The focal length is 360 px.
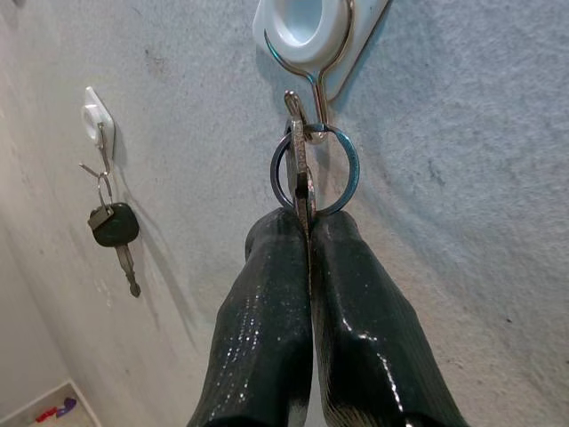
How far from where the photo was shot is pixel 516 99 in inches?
3.15

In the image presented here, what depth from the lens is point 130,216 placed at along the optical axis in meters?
0.282

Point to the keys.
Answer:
[301, 182]

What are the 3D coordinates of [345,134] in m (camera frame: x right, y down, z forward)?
(0.019, -0.023, 0.110)

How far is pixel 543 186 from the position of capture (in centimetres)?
8.1

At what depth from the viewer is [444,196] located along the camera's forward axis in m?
0.100

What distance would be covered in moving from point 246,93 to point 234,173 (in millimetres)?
40

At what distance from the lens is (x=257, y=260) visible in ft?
0.246

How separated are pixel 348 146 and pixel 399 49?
0.096 ft

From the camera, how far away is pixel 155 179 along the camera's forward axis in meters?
0.238

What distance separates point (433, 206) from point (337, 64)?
0.168ft

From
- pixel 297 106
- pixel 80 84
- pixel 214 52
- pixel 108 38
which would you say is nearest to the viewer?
pixel 297 106

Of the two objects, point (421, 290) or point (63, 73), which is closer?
point (421, 290)

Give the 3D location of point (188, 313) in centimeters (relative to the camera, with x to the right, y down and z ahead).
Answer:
(-7.4, 8.1, 27.4)

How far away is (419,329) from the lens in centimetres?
6.8

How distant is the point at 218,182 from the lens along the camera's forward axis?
0.183 m

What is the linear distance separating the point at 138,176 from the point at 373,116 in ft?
0.653

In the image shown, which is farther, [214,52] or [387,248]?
[214,52]
